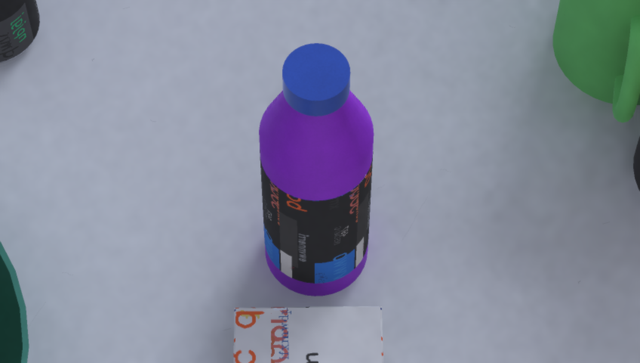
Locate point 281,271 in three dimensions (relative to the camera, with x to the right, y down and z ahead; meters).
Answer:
(-0.020, 0.046, 0.937)

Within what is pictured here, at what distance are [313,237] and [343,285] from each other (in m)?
0.063

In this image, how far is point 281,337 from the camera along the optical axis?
908 millimetres

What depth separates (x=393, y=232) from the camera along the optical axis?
3.164ft

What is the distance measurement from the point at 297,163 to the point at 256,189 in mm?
142

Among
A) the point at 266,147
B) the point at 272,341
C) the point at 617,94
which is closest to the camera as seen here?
the point at 266,147

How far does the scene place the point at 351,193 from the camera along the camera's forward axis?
2.832ft

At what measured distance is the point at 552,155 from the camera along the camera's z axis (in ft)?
3.239

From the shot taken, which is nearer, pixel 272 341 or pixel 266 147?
pixel 266 147

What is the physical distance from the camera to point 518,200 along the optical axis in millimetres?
974

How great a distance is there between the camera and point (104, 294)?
947 mm

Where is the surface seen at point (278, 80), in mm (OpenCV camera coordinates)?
(-23, -55, 1010)

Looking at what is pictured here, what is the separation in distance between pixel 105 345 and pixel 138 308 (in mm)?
26

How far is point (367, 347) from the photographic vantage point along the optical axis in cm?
90.5

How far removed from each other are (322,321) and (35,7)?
0.247m

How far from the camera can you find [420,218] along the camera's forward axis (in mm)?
969

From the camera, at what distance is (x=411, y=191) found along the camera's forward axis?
3.203ft

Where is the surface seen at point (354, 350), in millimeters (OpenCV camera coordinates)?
(17, 83, 905)

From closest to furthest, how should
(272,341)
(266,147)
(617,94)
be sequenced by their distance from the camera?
(266,147), (272,341), (617,94)

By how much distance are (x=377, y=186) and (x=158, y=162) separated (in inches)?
4.63

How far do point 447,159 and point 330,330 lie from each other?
0.130m

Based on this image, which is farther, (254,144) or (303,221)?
(254,144)

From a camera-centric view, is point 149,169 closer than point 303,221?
No
